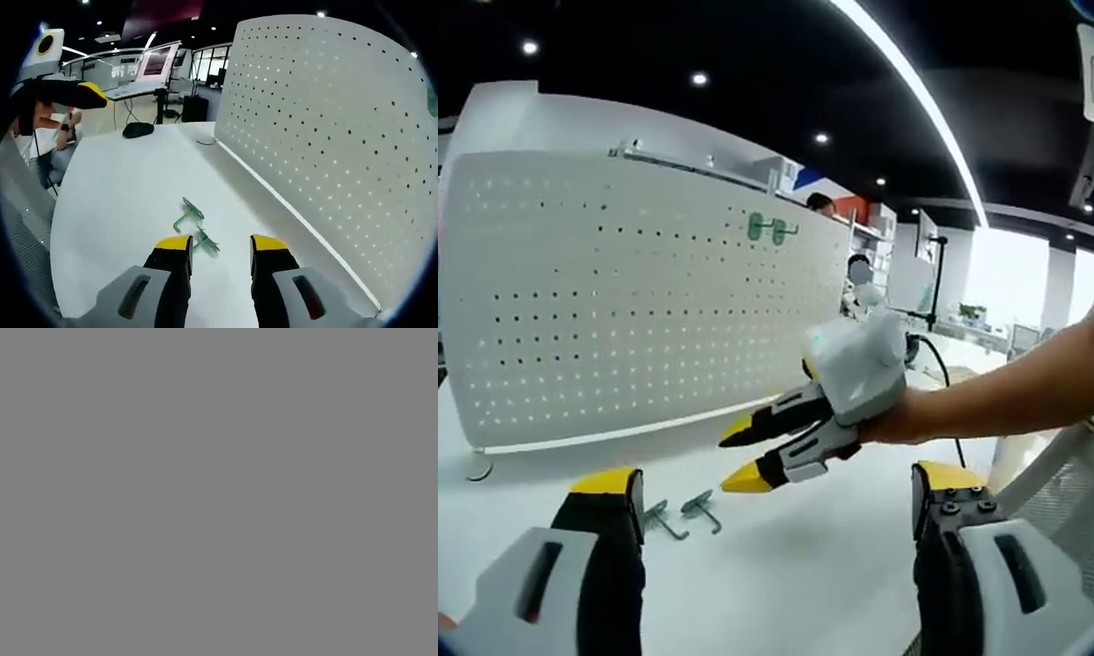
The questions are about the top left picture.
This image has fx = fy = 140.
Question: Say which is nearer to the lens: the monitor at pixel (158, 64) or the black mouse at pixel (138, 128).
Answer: Looks like the black mouse.

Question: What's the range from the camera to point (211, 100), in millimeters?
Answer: That's 2214 millimeters.

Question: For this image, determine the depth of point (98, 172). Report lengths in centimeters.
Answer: The camera is 21.9 centimeters from point (98, 172).

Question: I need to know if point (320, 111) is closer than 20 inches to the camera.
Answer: Yes

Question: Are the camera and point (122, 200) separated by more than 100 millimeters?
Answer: Yes

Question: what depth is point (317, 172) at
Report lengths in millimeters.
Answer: 194 millimeters.

